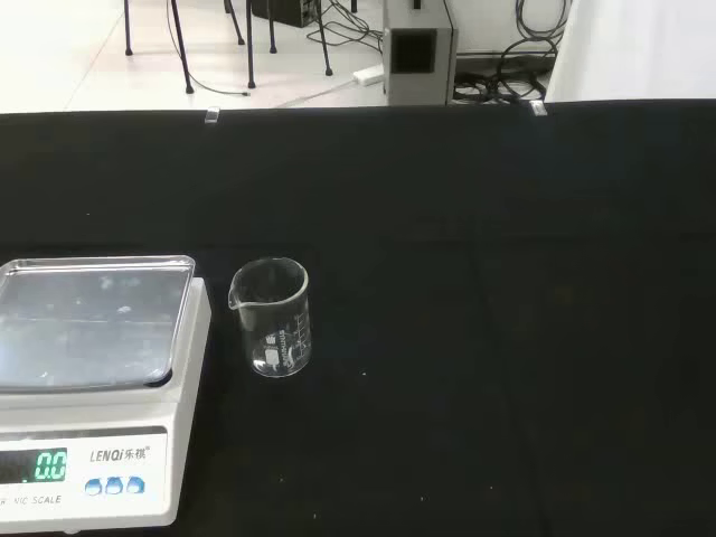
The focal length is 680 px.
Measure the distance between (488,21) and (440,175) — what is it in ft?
5.421

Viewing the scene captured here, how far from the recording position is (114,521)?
503mm

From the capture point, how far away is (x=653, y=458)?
1.906ft

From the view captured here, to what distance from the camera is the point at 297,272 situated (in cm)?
63.4

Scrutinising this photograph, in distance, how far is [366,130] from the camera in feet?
3.280

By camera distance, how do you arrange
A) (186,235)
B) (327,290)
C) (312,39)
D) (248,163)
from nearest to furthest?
(327,290)
(186,235)
(248,163)
(312,39)

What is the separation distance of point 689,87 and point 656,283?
77.9 centimetres

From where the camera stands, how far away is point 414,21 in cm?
213.8

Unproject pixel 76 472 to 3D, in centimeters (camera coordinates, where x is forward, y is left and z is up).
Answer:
(51.1, 21.1, -15.1)

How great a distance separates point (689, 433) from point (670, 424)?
0.053ft

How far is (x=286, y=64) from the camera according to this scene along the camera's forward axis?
261.1 centimetres

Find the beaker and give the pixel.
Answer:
[271,319]

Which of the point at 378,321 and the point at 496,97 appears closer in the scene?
the point at 378,321

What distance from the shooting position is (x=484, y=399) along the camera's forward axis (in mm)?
627

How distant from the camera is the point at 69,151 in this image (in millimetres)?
956

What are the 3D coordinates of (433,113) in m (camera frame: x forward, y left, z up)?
(1.036, -0.109, 0.237)

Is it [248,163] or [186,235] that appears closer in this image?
[186,235]

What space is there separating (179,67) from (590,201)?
6.887 ft
